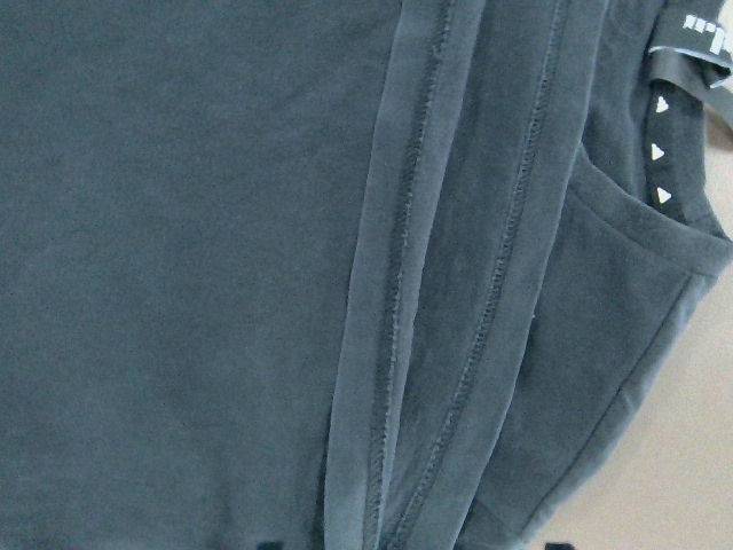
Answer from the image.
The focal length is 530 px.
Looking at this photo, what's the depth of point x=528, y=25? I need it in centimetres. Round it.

23

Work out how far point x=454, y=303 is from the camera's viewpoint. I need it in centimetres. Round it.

22

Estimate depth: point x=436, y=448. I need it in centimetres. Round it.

21

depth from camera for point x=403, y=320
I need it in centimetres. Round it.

21

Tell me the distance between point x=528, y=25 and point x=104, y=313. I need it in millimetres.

211

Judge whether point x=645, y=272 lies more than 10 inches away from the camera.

No

